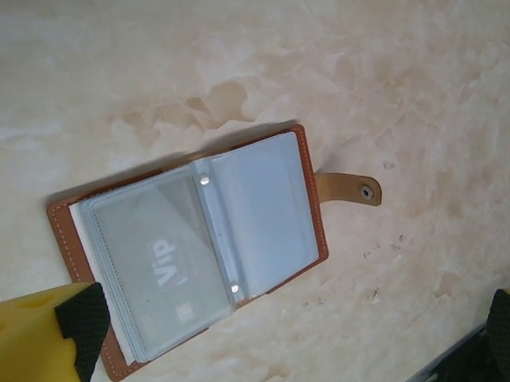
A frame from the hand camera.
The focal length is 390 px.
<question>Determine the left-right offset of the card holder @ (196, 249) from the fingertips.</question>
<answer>Left by 5.8 centimetres</answer>
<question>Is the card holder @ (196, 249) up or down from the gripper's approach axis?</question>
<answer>Down</answer>
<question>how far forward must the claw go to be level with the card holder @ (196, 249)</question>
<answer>About 10.9 centimetres</answer>
